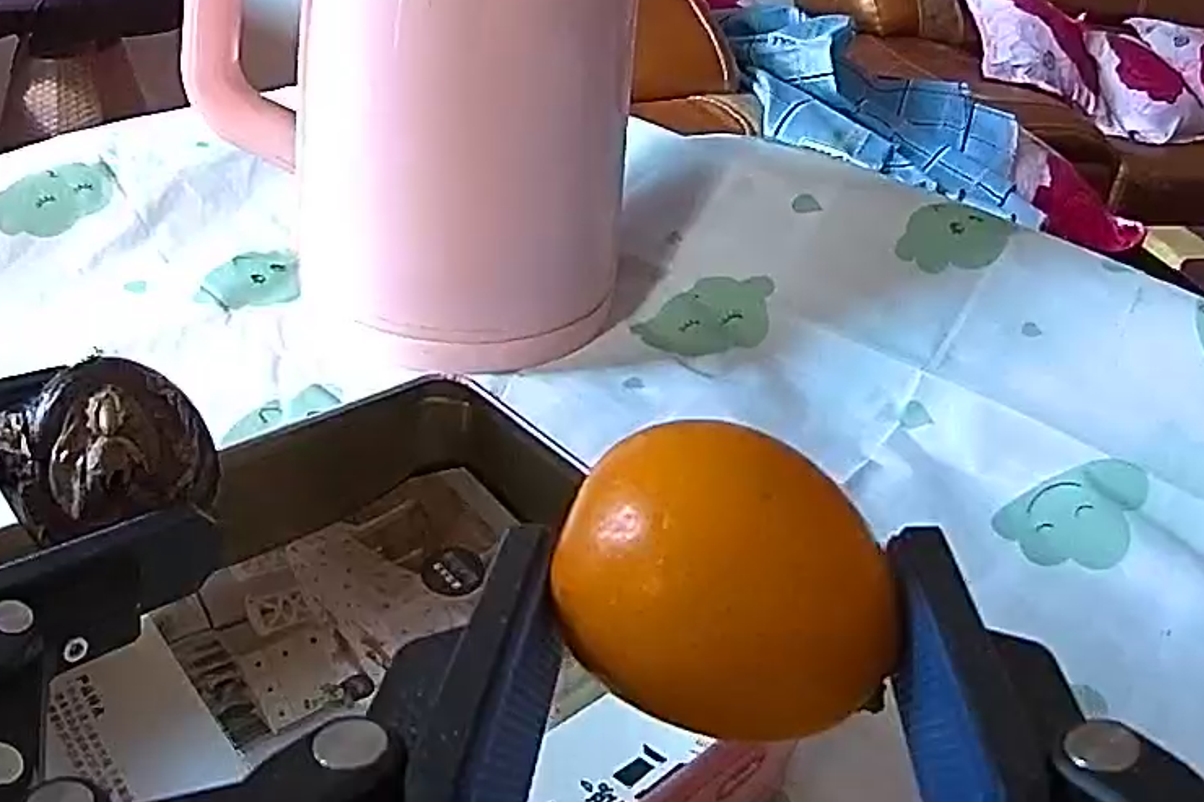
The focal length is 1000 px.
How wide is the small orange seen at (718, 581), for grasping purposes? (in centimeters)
4.0cm
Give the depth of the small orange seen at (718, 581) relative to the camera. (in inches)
4.0in
